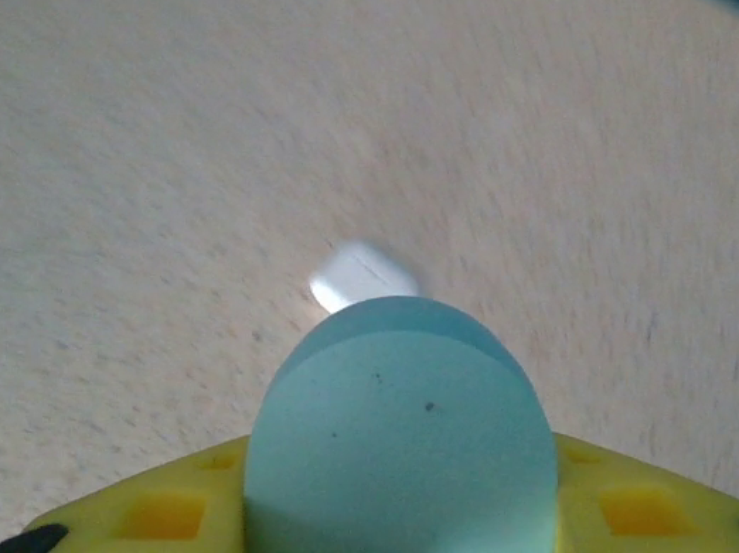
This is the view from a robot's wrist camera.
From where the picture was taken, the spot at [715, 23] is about 40 cm away.
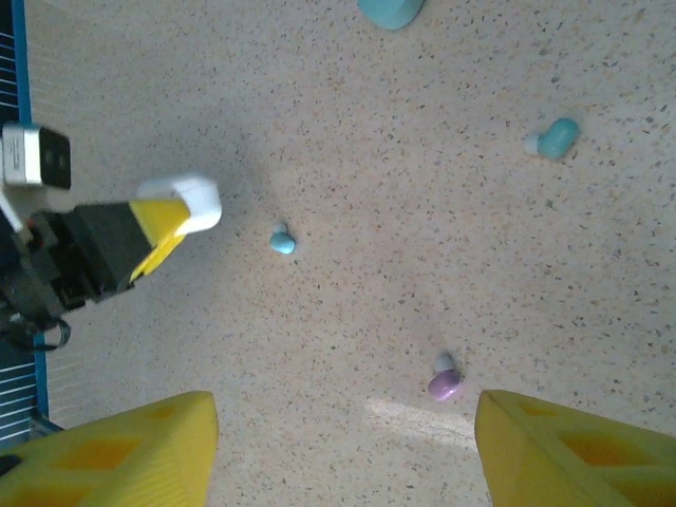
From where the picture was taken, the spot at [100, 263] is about 27 cm away.
